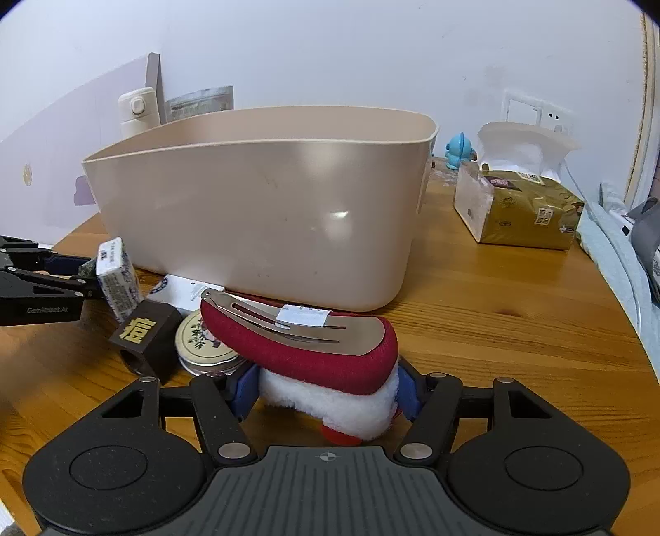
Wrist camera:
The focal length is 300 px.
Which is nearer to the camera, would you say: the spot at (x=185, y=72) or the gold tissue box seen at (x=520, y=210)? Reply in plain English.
Measured from the camera, the closer of the spot at (x=185, y=72) and the gold tissue box seen at (x=520, y=210) is the gold tissue box seen at (x=520, y=210).
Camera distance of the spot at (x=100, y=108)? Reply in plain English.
The image puts the spot at (x=100, y=108) at a depth of 56.3 cm.
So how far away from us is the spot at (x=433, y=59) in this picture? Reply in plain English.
From where the picture was taken, the spot at (x=433, y=59) is about 45.2 cm away.
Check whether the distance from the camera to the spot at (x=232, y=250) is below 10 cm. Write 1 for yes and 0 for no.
0
